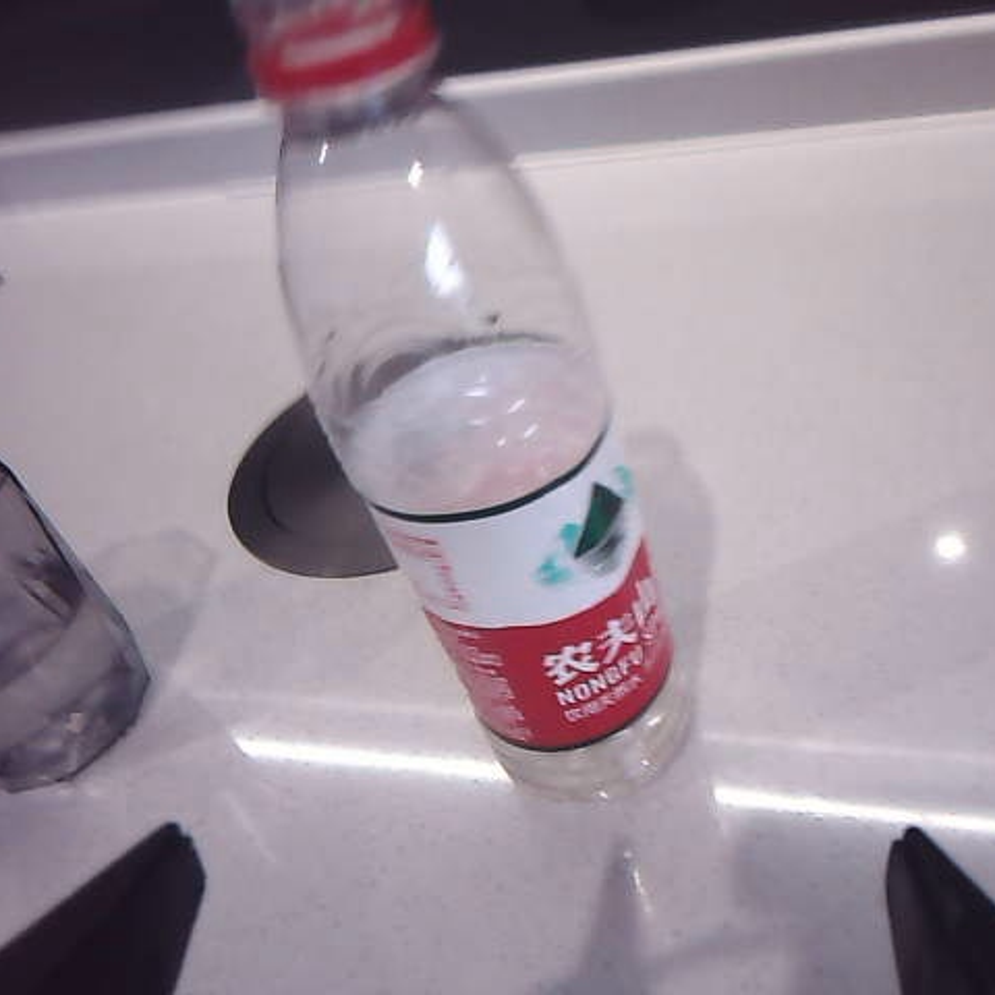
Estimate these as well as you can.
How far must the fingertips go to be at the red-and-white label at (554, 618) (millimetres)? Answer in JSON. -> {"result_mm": 131}
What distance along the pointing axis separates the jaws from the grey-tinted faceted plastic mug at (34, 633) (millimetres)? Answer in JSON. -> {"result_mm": 176}
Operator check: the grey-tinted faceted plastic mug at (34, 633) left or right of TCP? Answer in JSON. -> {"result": "left"}
